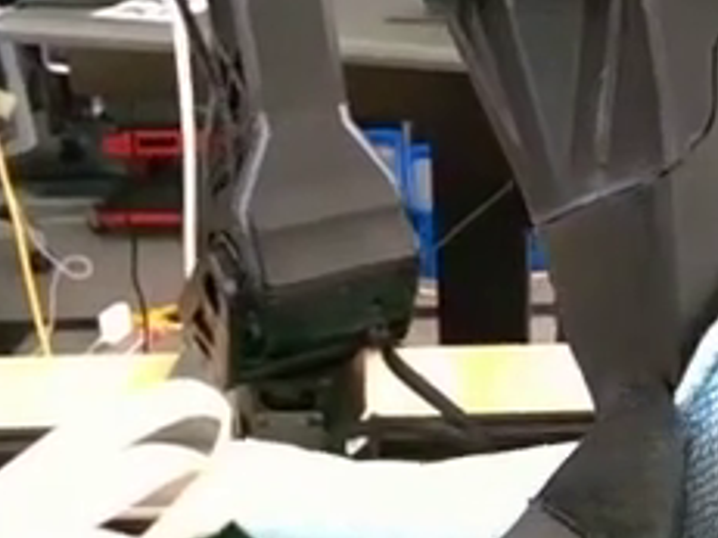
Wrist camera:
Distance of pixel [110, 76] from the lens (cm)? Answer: 81.3
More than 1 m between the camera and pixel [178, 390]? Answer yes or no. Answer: no
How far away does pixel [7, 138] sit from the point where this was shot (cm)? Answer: 253.8
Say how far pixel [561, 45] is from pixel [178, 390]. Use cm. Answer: 37.4
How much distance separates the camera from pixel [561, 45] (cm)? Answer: 12.5
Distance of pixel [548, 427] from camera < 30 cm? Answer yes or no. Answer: no
